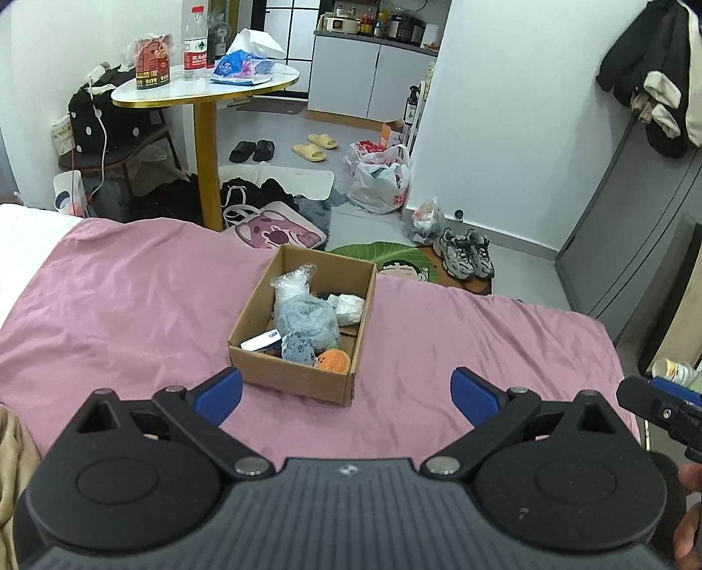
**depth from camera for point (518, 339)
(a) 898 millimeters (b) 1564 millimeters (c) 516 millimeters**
c

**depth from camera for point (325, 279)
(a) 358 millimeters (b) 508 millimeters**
b

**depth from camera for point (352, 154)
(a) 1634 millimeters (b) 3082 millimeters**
a

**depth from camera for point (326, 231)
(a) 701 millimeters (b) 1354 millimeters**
b

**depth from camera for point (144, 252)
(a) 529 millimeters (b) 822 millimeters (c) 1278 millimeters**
a

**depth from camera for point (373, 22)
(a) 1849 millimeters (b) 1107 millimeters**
a

